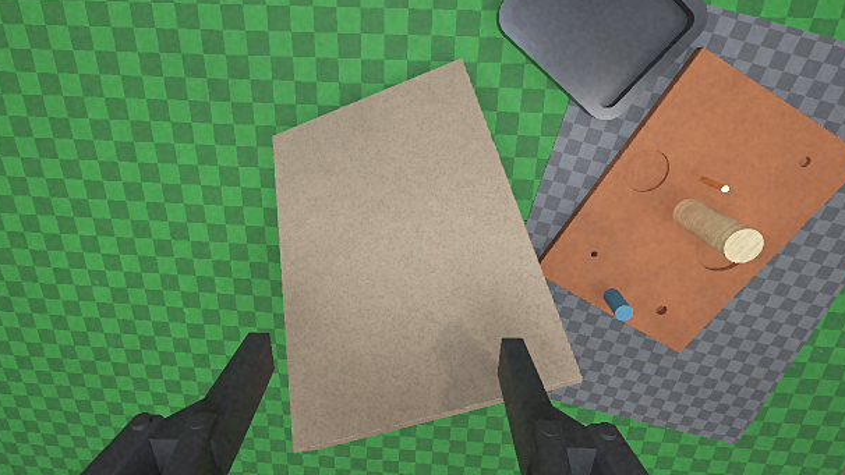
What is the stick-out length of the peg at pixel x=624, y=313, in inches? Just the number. 1.1
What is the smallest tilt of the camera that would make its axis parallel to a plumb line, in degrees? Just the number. 22
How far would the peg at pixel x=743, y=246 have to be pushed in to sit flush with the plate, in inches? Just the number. 2.7
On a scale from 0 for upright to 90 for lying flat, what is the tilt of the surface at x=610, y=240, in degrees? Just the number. 90
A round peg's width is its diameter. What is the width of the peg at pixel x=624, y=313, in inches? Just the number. 0.6
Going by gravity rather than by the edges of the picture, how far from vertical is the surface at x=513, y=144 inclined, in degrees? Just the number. 90
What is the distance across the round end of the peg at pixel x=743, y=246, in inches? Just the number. 0.9
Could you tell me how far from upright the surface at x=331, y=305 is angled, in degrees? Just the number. 44
